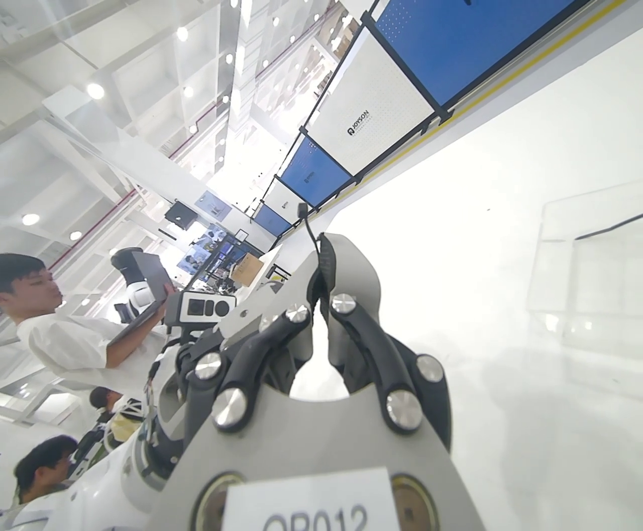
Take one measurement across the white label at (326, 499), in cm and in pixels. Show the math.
True span ≈ 3.4 cm
Opposite edges: (226, 499), (393, 499)
Span in pixels = 393 − 226 = 167 px
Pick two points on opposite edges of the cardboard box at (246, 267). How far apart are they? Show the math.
True span ≈ 22.2 cm
Opposite edges: (238, 282), (254, 257)
Span in pixels = √((254 − 238)² + (282 − 257)²) = 30 px
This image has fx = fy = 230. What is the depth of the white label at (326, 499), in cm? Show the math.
Distance from the camera = focal length × true span ÷ span in pixels = 230 × 3.4 ÷ 167 = 4.7 cm
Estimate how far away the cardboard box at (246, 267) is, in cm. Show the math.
Distance from the camera = focal length × true span ÷ span in pixels = 230 × 22.2 ÷ 30 = 170.2 cm
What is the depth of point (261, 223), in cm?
503.2
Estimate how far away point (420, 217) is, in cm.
37.1
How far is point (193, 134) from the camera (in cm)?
509.9
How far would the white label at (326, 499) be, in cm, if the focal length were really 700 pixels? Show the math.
Distance from the camera = focal length × true span ÷ span in pixels = 700 × 3.4 ÷ 167 = 14.3 cm
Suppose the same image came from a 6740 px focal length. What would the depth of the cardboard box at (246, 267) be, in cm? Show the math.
Distance from the camera = focal length × true span ÷ span in pixels = 6740 × 22.2 ÷ 30 = 4987.6 cm
